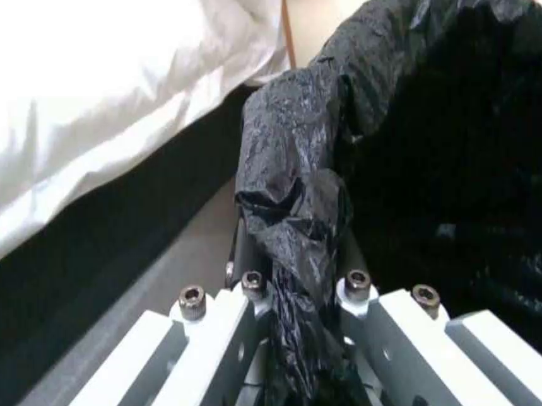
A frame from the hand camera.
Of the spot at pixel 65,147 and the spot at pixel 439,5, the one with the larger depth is the spot at pixel 65,147.
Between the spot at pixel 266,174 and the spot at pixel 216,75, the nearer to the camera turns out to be the spot at pixel 266,174.
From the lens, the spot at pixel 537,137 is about 7 in away.
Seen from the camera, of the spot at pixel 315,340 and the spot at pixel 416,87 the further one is the spot at pixel 416,87.
